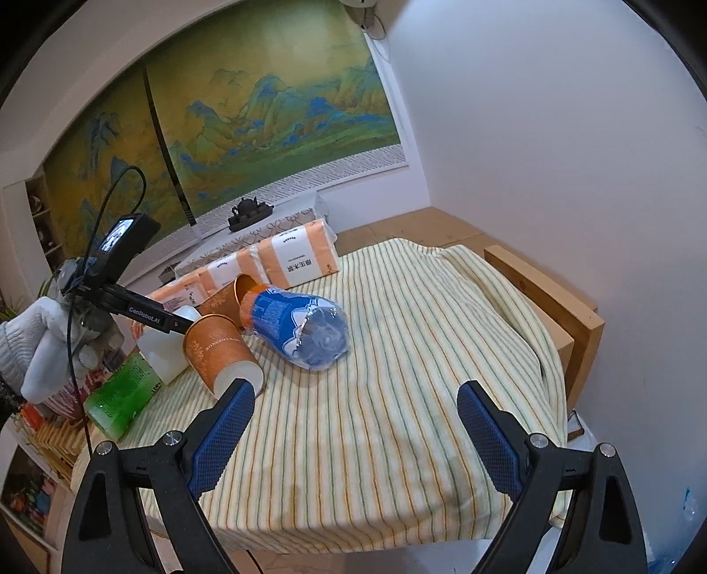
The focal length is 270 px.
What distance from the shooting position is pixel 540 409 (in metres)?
0.144

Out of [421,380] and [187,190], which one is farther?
[187,190]

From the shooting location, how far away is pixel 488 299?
0.292 meters

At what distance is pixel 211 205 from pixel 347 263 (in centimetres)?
159.8

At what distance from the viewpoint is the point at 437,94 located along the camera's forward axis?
968 mm

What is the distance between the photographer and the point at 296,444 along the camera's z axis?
0.186 meters

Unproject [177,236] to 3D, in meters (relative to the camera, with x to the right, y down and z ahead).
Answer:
(-1.268, -0.494, 1.607)

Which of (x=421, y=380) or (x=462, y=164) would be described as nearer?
(x=421, y=380)

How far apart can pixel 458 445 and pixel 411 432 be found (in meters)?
0.035

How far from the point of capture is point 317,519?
13.0 cm

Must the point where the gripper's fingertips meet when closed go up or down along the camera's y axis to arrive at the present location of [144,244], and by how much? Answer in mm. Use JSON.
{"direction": "up", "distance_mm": 98}

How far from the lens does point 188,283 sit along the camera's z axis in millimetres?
402

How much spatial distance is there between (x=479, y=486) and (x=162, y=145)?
2.159 m

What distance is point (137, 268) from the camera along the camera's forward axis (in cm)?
164.3

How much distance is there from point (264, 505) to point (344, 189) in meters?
1.753

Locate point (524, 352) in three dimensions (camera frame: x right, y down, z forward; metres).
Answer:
(0.148, 0.041, 0.202)

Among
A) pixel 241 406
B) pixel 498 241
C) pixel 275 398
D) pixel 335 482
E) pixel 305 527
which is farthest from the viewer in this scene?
pixel 498 241

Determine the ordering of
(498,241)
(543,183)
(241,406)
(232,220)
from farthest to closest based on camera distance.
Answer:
(232,220)
(498,241)
(543,183)
(241,406)

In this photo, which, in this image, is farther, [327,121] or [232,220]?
[327,121]

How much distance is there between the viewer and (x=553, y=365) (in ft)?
0.625

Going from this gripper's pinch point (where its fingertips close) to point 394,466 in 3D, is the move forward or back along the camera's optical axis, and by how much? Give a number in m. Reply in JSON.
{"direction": "forward", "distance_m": 0.021}

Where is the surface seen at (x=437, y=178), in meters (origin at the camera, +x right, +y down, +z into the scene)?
(0.498, -0.767, 1.462)

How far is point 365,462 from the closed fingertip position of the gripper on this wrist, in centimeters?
7.4

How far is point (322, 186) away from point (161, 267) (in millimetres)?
1354

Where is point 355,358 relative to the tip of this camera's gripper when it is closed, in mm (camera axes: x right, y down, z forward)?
(0, 13, 122)

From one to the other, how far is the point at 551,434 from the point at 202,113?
206.5 cm

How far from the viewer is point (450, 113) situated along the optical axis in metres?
0.963
